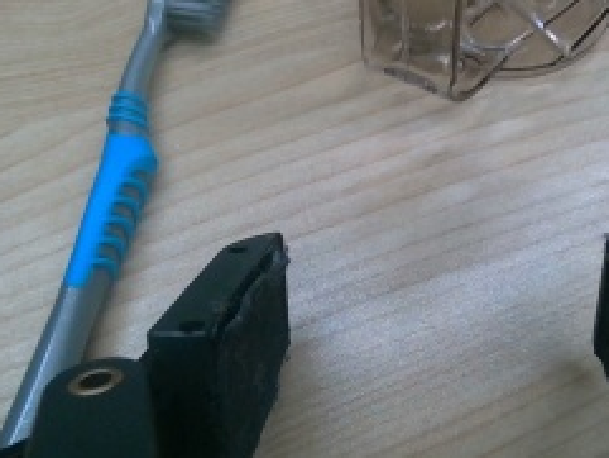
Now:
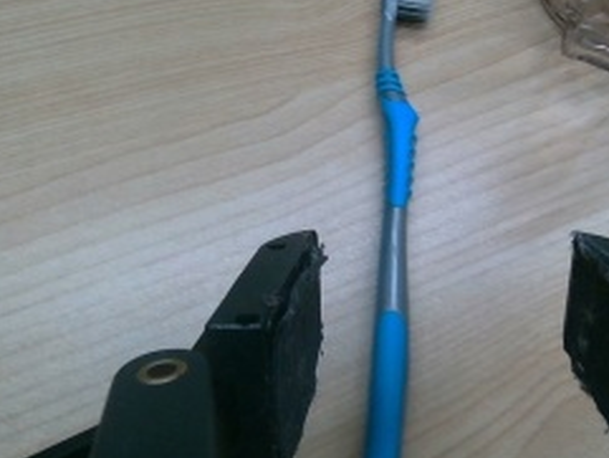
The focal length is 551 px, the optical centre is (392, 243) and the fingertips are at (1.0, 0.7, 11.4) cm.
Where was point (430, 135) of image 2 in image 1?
[185, 180]
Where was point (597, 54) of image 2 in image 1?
[420, 71]
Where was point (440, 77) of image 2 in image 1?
[220, 103]
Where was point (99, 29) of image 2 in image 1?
out of view
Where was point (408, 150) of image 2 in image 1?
[111, 203]
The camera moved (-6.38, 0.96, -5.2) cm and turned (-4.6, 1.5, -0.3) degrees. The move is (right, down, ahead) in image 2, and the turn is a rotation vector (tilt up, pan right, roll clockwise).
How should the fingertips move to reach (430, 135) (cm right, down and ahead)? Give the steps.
Match in image 1: (185, 180)
Lens distortion: small
With the camera's turn undone = (185, 180) rotated by (4.6, -1.5, 0.3) degrees = (166, 133)
Disparity in x = 166 - 430 = -264 px
Pixels from centre = 166 - 392 = -226 px
Depth = (focal length · move right - pixels from centre · move ahead) / disparity = (551 · (-6.38) - (-226) · (-5.2)) / (-264) = (-3515.38 - 1175.2) / (-264) = -4690.58 / (-264) = 17.8 cm
Right of the camera = (x - centre x) · depth / focal length = (430 - 392) · 17.8 / 551 = 1.2 cm
Down from the camera = (y - centre y) · depth / focal length = (135 - 243) · 17.8 / 551 = -3.5 cm
From the fingertips = (right, down, depth) - fingertips = (1.2, -3.5, 17.8) - (1.0, 0.7, 11.4) = (0.2, -4.2, 6.4) cm
Between the fingers? no
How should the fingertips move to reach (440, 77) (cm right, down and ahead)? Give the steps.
Match in image 1: (220, 103)
Lens distortion: small
With the camera's turn undone = (220, 103) rotated by (4.6, -1.5, 0.3) degrees = (200, 52)
Disparity in x = 200 - 440 = -240 px
Pixels from centre = 200 - 392 = -192 px
Depth = (focal length · move right - pixels from centre · move ahead) / disparity = (551 · (-6.38) - (-192) · (-5.2)) / (-240) = (-3515.38 - 998.4) / (-240) = -4513.78 / (-240) = 18.8 cm
Right of the camera = (x - centre x) · depth / focal length = (440 - 392) · 18.8 / 551 = 1.6 cm
Down from the camera = (y - centre y) · depth / focal length = (77 - 243) · 18.8 / 551 = -5.7 cm
From the fingertips = (right, down, depth) - fingertips = (1.6, -5.7, 18.8) - (1.0, 0.7, 11.4) = (0.6, -6.4, 7.4) cm
Between the fingers? no
